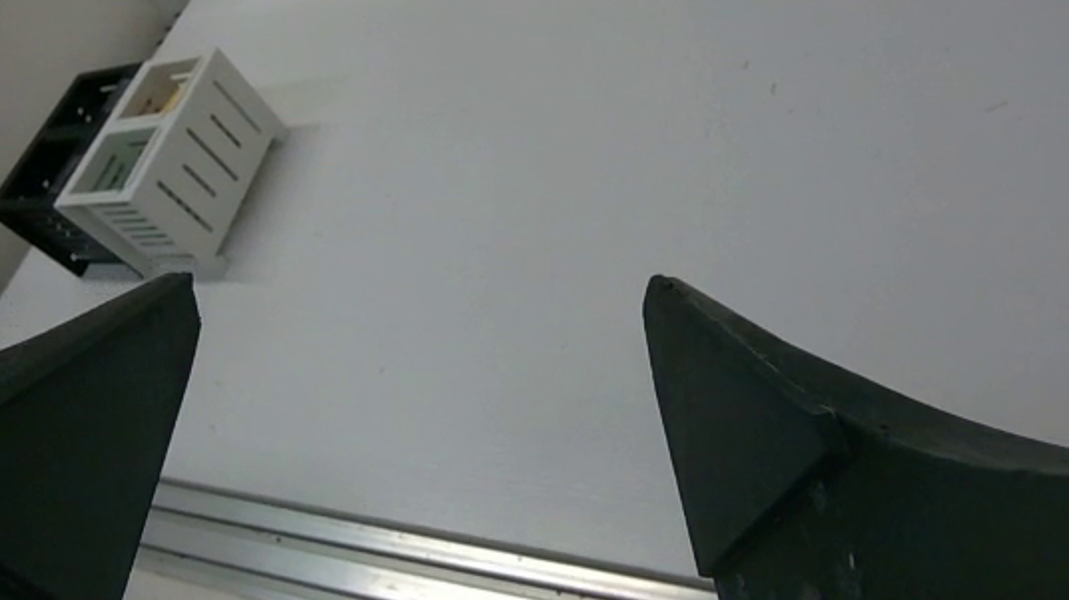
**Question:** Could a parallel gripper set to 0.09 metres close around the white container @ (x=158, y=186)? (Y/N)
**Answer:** N

